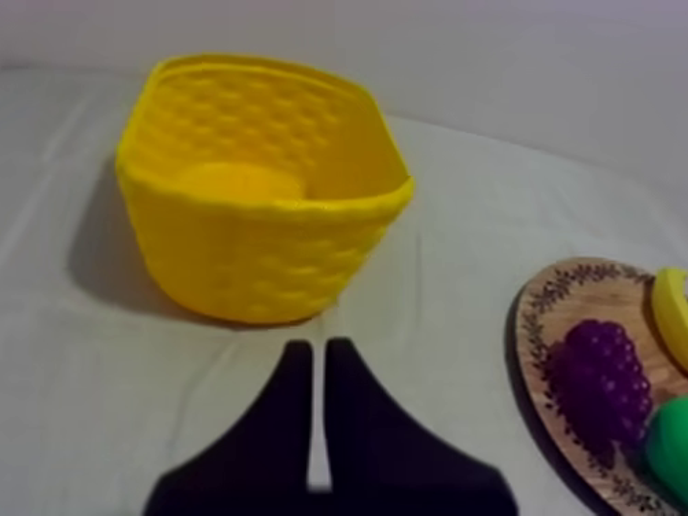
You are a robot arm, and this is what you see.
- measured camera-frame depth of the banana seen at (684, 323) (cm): 44
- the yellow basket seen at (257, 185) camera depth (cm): 50
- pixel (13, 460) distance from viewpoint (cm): 25
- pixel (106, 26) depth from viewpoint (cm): 60
